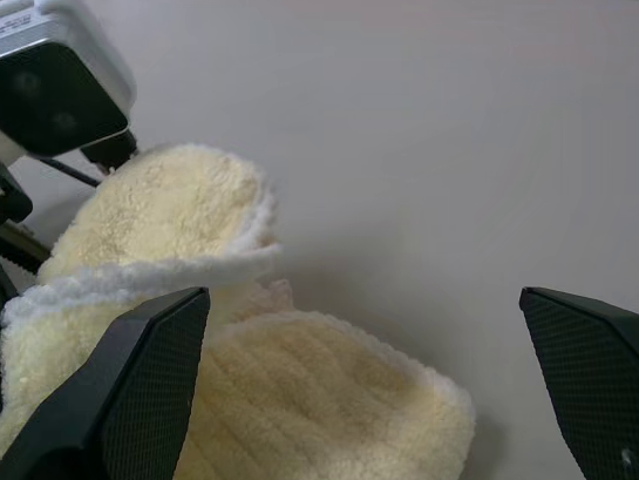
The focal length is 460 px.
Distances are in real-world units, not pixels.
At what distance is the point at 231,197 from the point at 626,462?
118 millimetres

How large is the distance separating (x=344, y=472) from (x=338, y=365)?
0.138 ft

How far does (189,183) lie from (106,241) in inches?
1.36

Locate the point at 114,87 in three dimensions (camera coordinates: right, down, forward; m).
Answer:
(-0.071, -0.053, 0.161)

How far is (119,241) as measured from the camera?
155mm

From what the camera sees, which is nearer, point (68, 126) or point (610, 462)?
point (610, 462)

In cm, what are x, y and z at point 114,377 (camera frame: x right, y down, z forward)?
(-2.8, 1.9, 6.3)

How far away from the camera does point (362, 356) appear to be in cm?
18.2

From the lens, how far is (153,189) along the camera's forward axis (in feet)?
0.533

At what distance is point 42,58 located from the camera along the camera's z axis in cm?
14.4

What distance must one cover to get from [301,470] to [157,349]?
0.096 meters

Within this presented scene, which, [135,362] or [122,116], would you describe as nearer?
[135,362]

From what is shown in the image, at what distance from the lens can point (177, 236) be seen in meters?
0.147

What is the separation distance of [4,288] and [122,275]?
45 millimetres

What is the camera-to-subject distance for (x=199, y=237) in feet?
0.472

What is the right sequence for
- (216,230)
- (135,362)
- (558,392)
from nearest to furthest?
(135,362), (558,392), (216,230)

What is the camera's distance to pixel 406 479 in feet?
0.476

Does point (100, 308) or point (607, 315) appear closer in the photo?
point (607, 315)

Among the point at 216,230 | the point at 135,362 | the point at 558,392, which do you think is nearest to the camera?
the point at 135,362

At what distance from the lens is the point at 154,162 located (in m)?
0.169

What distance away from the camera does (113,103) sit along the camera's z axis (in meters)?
0.159

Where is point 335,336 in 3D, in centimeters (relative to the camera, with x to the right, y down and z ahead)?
(0.7, 4.0, 19.0)

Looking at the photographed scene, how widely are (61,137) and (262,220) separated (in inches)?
3.27
